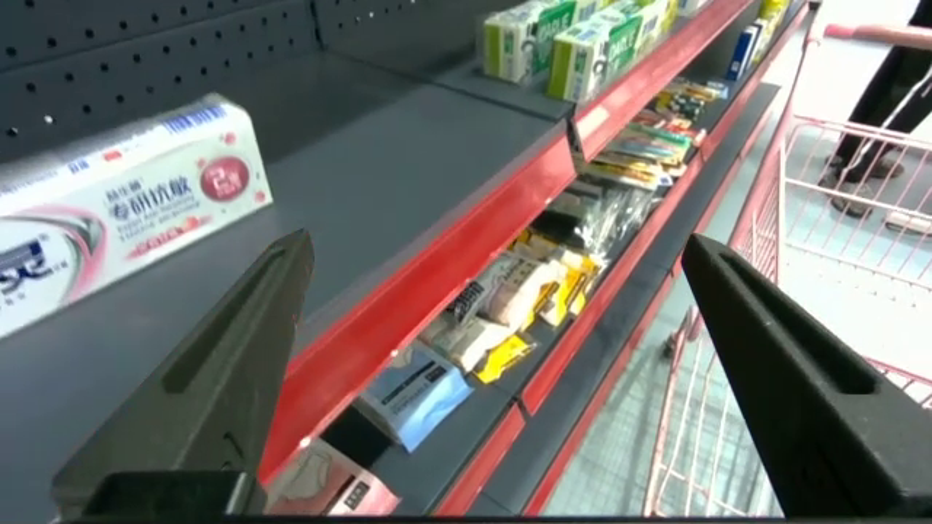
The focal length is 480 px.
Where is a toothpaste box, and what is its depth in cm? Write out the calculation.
Pixel: (121, 197)
Endpoints: (84, 141), (143, 266)
Apparent size = sqrt((143 - 84)**2 + (266 - 141)**2) = 138 px
Actual size ~ 6.8 cm
Distance = focal length * actual size / apparent size = 480 * 6.8 / 138 = 23.7 cm
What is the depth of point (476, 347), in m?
0.691
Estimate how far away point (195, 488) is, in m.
0.063
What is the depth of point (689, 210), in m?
1.557
